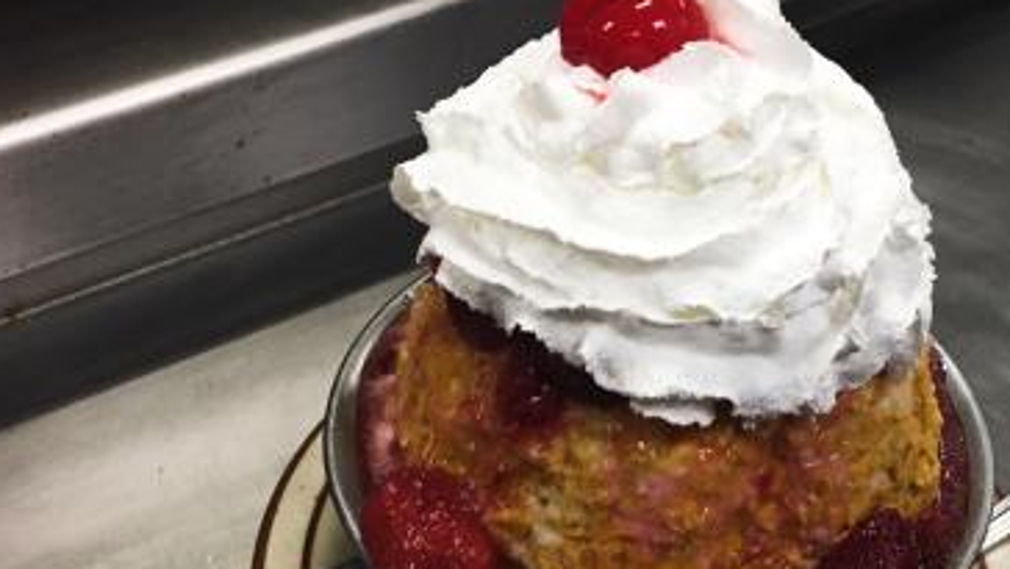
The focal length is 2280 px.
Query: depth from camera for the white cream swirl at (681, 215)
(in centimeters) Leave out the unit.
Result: 37.7
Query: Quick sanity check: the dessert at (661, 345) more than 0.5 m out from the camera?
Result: no
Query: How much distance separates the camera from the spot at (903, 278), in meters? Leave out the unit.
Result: 0.391
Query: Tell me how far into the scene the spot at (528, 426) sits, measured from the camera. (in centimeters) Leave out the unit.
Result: 38.6
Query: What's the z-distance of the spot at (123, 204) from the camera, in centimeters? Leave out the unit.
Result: 52.2
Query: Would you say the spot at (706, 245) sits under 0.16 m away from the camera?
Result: no
